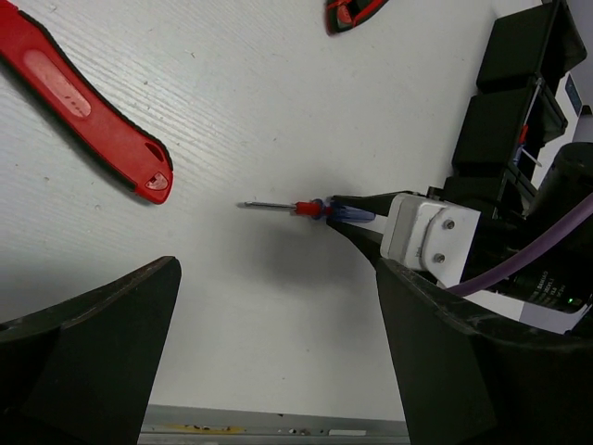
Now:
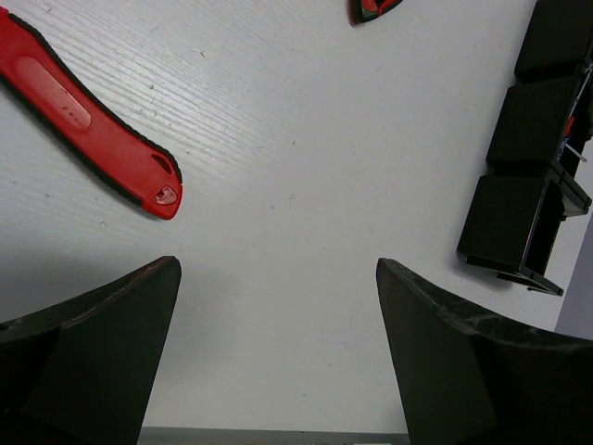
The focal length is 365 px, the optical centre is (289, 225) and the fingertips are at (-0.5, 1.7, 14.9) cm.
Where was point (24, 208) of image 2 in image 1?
[25, 189]
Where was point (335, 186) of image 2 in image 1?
[313, 181]
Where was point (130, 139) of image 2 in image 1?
[126, 128]
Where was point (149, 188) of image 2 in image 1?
[142, 174]
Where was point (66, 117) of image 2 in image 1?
[68, 106]
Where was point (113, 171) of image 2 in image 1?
[110, 157]
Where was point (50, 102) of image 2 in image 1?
[54, 91]
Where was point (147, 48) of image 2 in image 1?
[143, 47]
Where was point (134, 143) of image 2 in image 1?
[130, 132]
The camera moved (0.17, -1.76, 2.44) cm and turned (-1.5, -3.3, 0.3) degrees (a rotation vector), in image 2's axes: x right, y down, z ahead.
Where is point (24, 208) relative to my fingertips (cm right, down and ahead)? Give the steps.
In image 1: (25, 189)
Lens distortion: small
With the camera's turn undone = (25, 189) rotated by (1.5, 3.3, -0.3) degrees = (55, 182)
Disparity in x = 55 - 24 = 31 px
Pixels from centre = 55 - 289 = -234 px
Depth = (focal length * move right - pixels from centre * move ahead) / disparity = (365 * 0.17 - (-234) * 2.44) / 31 = (62.05 - (-570.96)) / 31 = 633.01 / 31 = 20.4 cm
Right of the camera: about -15.0 cm
Down from the camera: about -1.0 cm
From the fingertips = (right, down, depth) - fingertips = (-15.0, -1.0, 20.4) - (-0.5, 1.7, 14.9) = (-14.5, -2.7, 5.5) cm
Between the fingers? no
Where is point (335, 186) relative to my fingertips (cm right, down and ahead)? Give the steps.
In image 1: (313, 181)
Lens distortion: small
With the camera's turn undone = (313, 181) rotated by (1.5, 3.3, -0.3) degrees = (334, 171)
Disparity in y = 171 - 186 = -15 px
Pixels from centre = 171 - 225 = -54 px
Depth = (focal length * move down - pixels from centre * move ahead) / disparity = (365 * (-1.76) - (-54) * 2.44) / (-15) = (-642.4 - (-131.76)) / (-15) = -510.64 / (-15) = 34.0 cm
Right of the camera = (x - centre x) * depth / focal length = (335 - 289) * 34.0 / 365 = 4.3 cm
Down from the camera = (y - centre y) * depth / focal length = (186 - 225) * 34.0 / 365 = -3.6 cm
From the fingertips = (right, down, depth) - fingertips = (4.3, -3.6, 34.0) - (-0.5, 1.7, 14.9) = (4.8, -5.3, 19.1) cm
Between the fingers? no
